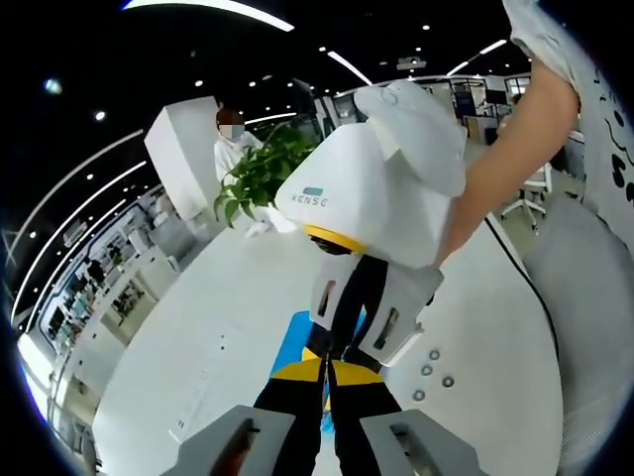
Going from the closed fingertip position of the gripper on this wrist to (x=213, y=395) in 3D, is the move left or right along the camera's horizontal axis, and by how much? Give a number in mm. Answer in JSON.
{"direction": "left", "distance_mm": 211}

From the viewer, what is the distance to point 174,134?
5.627ft

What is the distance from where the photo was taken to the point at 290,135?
1.819ft

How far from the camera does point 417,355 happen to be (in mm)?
245

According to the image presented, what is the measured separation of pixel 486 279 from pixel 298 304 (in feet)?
1.176

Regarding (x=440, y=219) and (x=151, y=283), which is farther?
(x=151, y=283)

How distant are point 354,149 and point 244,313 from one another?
1.446ft

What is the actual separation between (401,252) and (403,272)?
3.6cm

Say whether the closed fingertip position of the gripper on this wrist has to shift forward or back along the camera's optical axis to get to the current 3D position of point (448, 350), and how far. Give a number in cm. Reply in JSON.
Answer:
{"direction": "forward", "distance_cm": 11.5}

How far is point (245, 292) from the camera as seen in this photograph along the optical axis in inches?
19.53

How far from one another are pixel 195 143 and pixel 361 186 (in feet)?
9.558

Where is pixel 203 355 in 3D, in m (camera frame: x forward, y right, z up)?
(0.362, -0.269, -0.222)

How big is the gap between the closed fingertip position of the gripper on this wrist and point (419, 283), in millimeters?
67

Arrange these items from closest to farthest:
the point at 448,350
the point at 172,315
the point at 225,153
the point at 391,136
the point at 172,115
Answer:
the point at 391,136 → the point at 448,350 → the point at 172,315 → the point at 225,153 → the point at 172,115

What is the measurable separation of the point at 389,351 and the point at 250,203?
0.585 metres

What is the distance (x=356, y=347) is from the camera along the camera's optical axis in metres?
0.128

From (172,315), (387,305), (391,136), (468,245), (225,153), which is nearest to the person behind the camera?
(391,136)

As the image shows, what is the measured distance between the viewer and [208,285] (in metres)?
0.591

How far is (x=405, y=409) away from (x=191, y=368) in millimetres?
425

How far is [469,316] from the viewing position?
0.828 feet

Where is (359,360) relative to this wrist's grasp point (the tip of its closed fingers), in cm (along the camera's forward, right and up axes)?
(1.1, 1.8, -1.3)

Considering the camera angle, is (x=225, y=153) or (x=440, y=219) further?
(x=225, y=153)

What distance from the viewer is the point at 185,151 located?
191.5 cm

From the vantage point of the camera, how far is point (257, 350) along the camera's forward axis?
0.340 m

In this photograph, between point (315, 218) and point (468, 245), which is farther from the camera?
point (468, 245)

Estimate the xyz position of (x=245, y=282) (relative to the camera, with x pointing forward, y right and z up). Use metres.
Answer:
(0.530, -0.218, -0.076)

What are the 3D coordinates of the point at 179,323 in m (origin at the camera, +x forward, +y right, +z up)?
(0.479, -0.429, -0.205)
